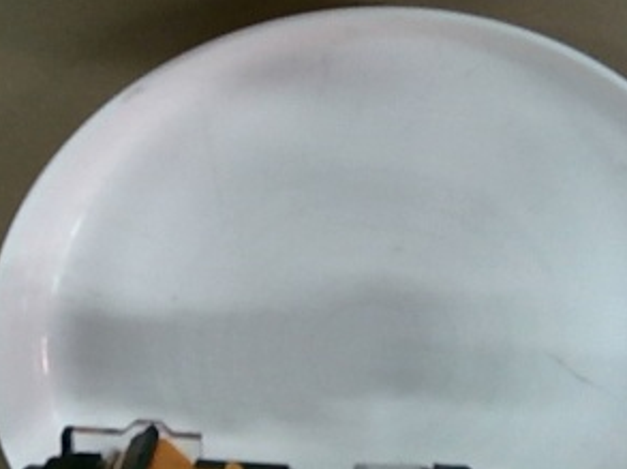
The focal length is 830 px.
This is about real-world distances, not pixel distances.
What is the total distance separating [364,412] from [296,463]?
0.025 metres

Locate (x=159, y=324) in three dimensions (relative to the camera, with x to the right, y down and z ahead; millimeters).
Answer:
(-39, 23, 212)

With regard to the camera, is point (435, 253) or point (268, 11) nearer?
point (268, 11)

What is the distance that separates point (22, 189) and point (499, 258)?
0.388 feet

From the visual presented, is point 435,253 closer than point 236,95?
No

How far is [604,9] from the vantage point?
184mm

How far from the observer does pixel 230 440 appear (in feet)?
0.744

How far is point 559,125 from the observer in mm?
189

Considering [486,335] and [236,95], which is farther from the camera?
[486,335]

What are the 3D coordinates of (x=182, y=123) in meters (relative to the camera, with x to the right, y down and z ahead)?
(-0.030, -0.025, 0.188)

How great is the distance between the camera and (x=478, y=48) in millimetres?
176

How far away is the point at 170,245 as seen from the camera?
0.203 m

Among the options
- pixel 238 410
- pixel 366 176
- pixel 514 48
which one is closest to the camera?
pixel 514 48

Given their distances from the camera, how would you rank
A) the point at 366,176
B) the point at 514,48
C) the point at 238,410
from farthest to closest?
the point at 238,410
the point at 366,176
the point at 514,48

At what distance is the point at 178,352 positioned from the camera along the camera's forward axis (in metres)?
0.216

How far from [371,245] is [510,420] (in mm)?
65

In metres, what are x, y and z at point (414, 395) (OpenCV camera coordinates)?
(0.027, 0.043, 0.222)

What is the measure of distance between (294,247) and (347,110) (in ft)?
0.123

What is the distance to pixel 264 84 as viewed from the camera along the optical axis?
0.185m

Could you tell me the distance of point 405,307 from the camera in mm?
212

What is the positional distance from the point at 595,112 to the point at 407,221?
5.0 cm

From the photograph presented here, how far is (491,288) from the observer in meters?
0.210
